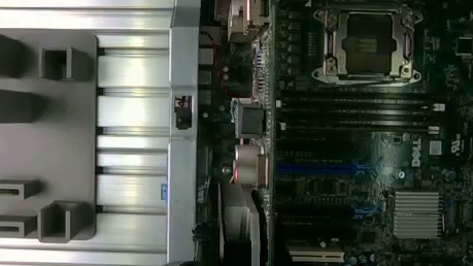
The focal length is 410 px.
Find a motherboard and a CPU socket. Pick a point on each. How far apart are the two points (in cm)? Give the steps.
Motherboard: pixel (391, 112), depth ≈ 38.0 cm
CPU socket: pixel (368, 37), depth ≈ 37.8 cm
Difference in the image plane ≈ 7.4 cm
Depth difference = 38.0 − 37.8 = 0.2 cm
Total distance = √(difference in the image plane² + depth difference²) = √(7.4² + 0.2²) = 7.4 cm
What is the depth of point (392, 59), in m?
0.376
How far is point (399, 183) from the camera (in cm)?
38.3
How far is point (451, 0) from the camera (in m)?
0.378
